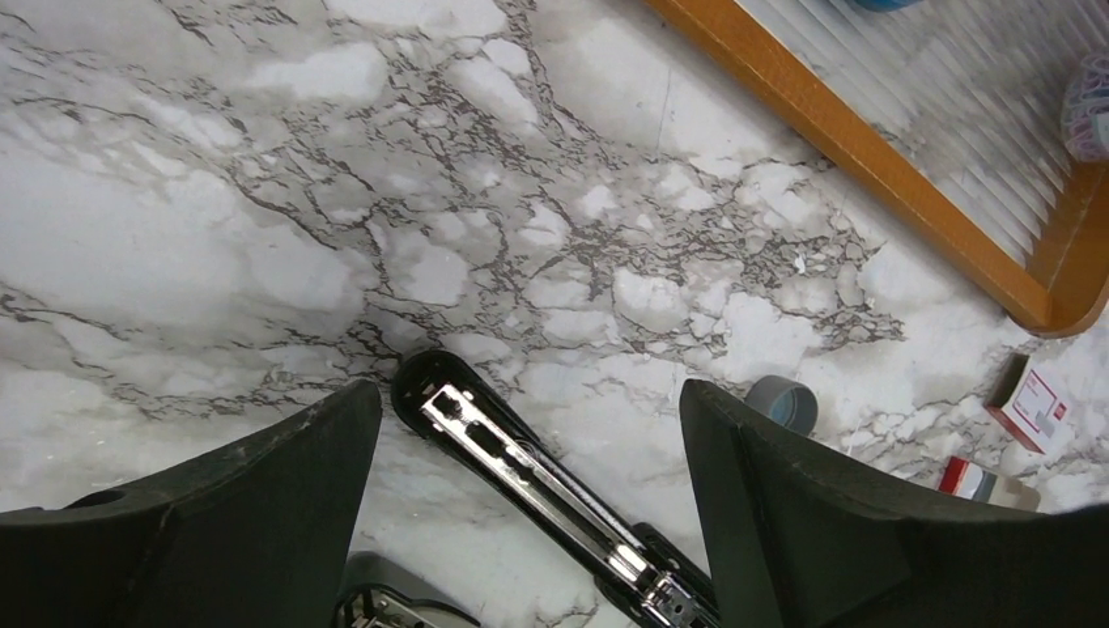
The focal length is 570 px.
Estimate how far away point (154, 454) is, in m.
0.178
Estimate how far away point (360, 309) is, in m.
0.195
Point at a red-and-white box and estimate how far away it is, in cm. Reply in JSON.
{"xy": [1025, 404], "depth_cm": 34.8}
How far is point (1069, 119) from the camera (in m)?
0.293
